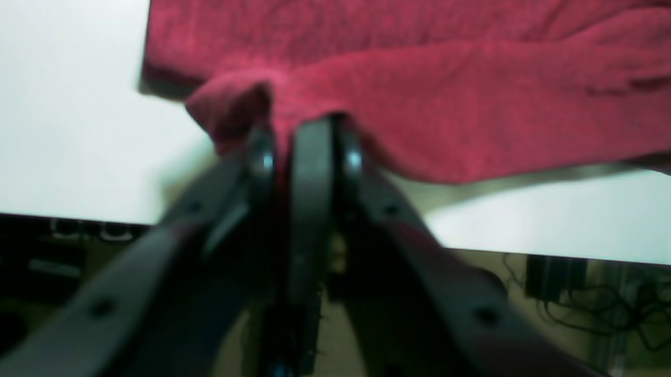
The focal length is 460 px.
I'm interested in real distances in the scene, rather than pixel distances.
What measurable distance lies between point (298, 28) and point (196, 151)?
78 millimetres

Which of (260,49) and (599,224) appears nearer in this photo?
(260,49)

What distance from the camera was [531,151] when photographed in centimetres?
25.2

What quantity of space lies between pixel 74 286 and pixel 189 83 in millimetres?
854

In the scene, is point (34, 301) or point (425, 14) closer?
point (425, 14)

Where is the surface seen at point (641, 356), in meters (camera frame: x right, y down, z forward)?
(1.077, 0.592, 1.747)

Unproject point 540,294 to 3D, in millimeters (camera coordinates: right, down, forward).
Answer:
(643, 333, 1535)

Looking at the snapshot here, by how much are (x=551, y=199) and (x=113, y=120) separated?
0.261 m

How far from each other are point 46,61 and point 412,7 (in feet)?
0.591

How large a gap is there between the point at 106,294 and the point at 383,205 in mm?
51

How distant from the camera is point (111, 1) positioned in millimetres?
187

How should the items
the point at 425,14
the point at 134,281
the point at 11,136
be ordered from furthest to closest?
the point at 425,14
the point at 11,136
the point at 134,281

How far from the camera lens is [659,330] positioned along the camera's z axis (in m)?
1.761

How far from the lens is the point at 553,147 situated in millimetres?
256

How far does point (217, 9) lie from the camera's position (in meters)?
0.203

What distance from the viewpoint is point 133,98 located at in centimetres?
19.6

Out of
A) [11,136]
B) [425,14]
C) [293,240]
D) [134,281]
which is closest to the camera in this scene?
[134,281]

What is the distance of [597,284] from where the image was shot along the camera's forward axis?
1.623 metres

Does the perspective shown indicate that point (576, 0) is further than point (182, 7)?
Yes

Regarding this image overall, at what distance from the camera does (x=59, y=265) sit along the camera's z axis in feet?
2.820

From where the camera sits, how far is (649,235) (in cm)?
34.1

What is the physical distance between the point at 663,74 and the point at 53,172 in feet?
1.074

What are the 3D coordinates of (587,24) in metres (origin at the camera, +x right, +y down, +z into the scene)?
(0.149, -0.098, 0.283)
